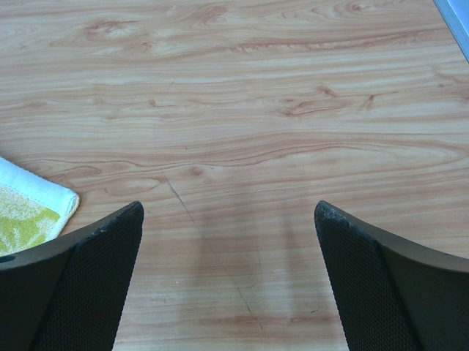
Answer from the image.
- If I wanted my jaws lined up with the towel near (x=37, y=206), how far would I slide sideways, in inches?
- 5.8 inches to the left
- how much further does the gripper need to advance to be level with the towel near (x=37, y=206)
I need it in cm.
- approx. 3.9 centimeters
